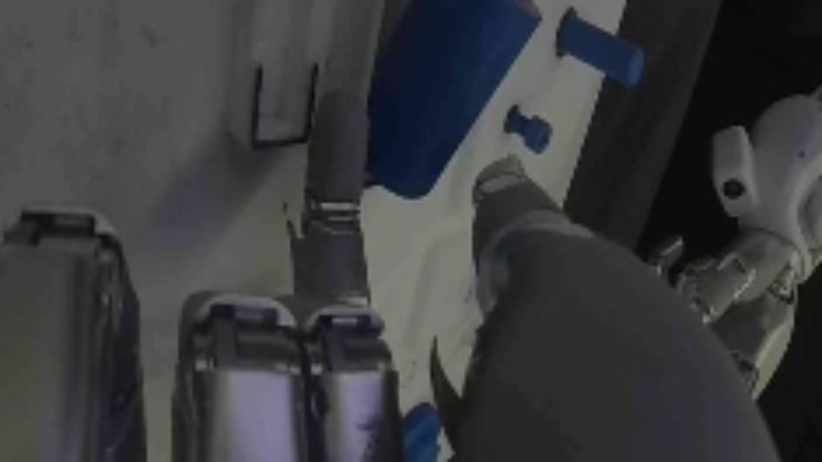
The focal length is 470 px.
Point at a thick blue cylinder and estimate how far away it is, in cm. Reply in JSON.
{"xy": [466, 22], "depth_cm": 11.6}
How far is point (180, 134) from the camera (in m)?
0.11
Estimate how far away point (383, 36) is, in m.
0.13
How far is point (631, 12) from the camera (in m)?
0.31
